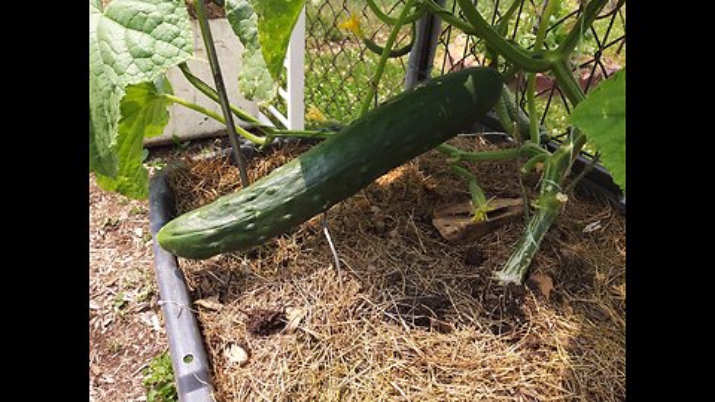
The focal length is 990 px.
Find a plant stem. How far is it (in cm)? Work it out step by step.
Position in the image: (538, 218)
Endpoints: (507, 283), (571, 145)
Span in the image = sqrt((571 - 507)^2 + (283 - 145)^2) = 152 px
Actual span: about 12.5 cm
Distance from the camera = focal length * actual span / span in the image = 990 * 12.5 / 152 = 81.4 cm
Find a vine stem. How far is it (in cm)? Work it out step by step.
Position in the image: (213, 116)
Endpoints: (163, 94), (264, 142)
Span in the image = sqrt((264 - 163)^2 + (142 - 94)^2) = 112 px
Actual span: about 10.0 cm
Distance from the camera = focal length * actual span / span in the image = 990 * 10.0 / 112 = 88.4 cm
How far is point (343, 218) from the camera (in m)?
0.92
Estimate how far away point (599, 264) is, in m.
0.85
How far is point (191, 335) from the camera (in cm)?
80.4
